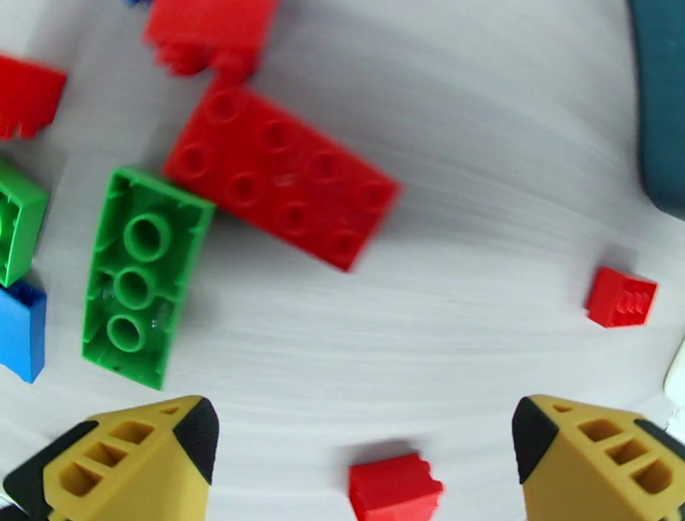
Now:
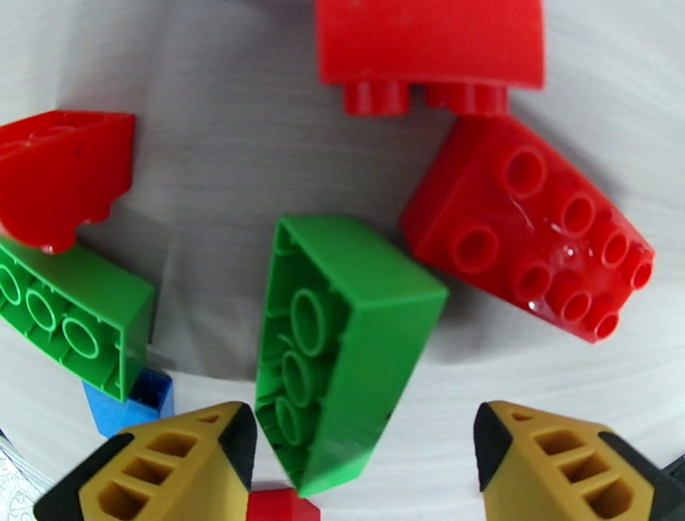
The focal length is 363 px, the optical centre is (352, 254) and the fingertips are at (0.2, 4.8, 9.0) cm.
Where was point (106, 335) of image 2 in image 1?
[9, 218]
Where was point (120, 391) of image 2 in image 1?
[6, 272]
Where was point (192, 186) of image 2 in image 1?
[87, 124]
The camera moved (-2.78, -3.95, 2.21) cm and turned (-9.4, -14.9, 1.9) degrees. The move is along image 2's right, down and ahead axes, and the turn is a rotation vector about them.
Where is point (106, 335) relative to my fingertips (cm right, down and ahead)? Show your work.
In image 1: (9, 218)
Lens distortion: too large to triangulate
Estimated depth ≈ 7.3 cm
Right of the camera ≈ -6.3 cm
Down from the camera ≈ 2.1 cm
From the fingertips = (right, down, depth) - fingertips = (-6.3, 2.1, 7.3) - (0.2, 4.8, 9.0) = (-6.5, -2.7, -1.7) cm
Would closing now pinch that exact spot? no
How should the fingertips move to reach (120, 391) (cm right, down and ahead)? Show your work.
In image 1: (6, 272)
Lens distortion: too large to triangulate
Estimated depth ≈ 7.3 cm
Right of the camera ≈ -6.1 cm
Down from the camera ≈ 3.6 cm
From the fingertips = (right, down, depth) - fingertips = (-6.1, 3.6, 7.3) - (0.2, 4.8, 9.0) = (-6.3, -1.2, -1.7) cm
Would closing now pinch that exact spot? no
